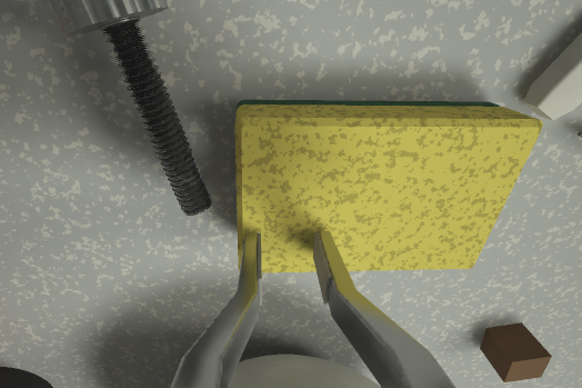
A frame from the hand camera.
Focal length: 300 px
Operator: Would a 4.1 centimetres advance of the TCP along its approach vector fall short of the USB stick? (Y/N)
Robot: N
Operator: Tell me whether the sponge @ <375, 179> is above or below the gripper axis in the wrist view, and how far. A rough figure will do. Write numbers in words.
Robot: up by three centimetres
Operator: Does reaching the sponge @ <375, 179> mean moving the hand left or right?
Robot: right
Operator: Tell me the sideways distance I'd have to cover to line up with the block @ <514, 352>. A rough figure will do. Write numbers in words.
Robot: right by fourteen centimetres
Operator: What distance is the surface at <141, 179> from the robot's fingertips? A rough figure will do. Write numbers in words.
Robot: seven centimetres
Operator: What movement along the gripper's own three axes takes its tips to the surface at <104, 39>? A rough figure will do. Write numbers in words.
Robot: left by six centimetres, up by seven centimetres, forward by two centimetres
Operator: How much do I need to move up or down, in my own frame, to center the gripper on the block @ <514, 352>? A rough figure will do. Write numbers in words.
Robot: down by nine centimetres
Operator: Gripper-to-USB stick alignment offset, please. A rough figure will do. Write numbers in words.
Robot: right by ten centimetres, up by six centimetres
